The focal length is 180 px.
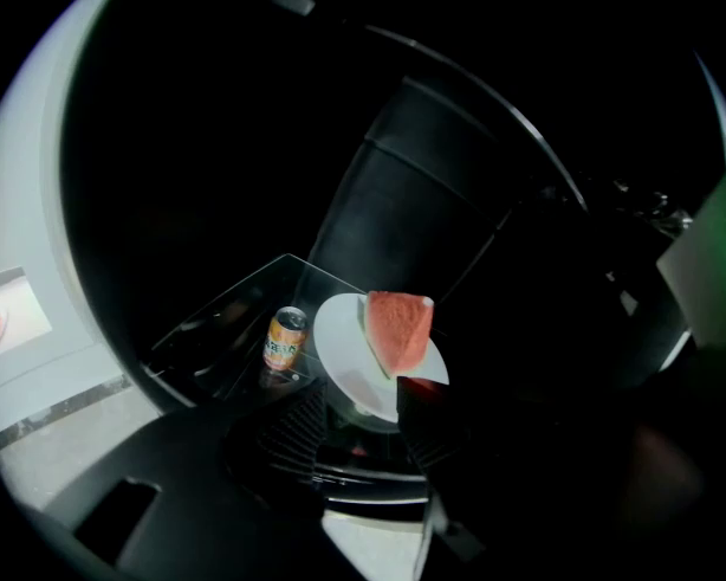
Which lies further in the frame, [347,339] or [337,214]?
[337,214]

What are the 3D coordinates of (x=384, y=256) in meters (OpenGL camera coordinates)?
(0.039, 0.061, -0.314)

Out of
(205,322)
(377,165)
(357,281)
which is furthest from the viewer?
(357,281)

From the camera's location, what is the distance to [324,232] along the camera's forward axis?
12.26 inches

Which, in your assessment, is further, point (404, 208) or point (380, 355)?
point (404, 208)

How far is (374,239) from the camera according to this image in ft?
0.998

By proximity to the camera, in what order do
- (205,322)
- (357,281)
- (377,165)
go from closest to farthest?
(205,322) → (377,165) → (357,281)

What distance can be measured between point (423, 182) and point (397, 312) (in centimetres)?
21.9

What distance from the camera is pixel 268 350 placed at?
0.286 metres

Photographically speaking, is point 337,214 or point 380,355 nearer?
point 380,355

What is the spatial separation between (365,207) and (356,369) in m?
0.249

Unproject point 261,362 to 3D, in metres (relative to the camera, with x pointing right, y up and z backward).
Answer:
(-0.196, -0.139, -0.305)

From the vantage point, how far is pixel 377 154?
24.2 cm

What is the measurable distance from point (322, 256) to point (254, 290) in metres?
0.159

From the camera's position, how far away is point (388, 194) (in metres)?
0.268

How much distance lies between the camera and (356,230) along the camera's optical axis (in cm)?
30.2

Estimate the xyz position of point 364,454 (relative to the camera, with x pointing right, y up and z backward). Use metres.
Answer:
(0.003, -0.328, -0.280)

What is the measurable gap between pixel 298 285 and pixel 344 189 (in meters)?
0.180

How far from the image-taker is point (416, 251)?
29.9cm

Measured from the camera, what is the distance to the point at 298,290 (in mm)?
301

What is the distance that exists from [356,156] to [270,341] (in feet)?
1.096

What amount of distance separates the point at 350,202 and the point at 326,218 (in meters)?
0.049

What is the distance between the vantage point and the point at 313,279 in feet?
0.972
